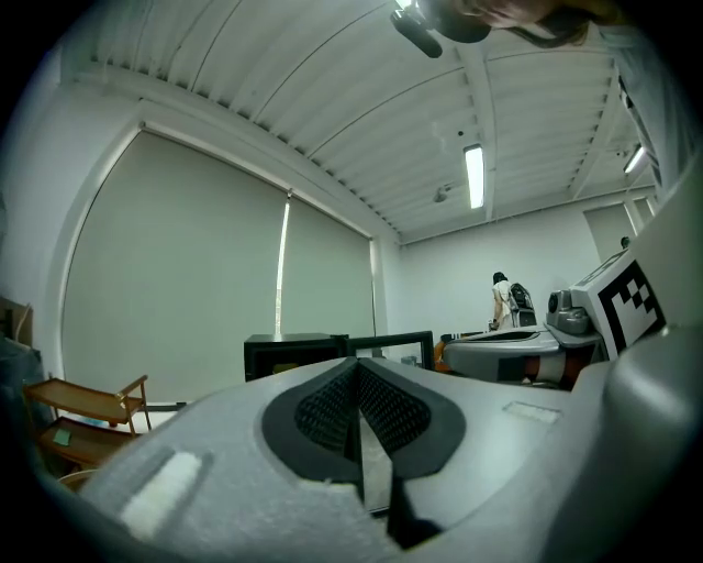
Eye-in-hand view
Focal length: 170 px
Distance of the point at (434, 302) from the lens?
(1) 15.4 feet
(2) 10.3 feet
(2)
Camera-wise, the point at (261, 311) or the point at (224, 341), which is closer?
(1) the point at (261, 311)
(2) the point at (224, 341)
(2)
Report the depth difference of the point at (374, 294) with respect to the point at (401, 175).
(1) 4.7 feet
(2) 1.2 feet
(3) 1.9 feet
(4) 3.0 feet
(4)
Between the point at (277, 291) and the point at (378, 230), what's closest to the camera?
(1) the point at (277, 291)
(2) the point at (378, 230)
(1)
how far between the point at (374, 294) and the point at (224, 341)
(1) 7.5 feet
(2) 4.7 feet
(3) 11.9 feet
(1)
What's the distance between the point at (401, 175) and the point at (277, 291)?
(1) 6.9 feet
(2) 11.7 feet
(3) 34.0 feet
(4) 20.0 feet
(1)
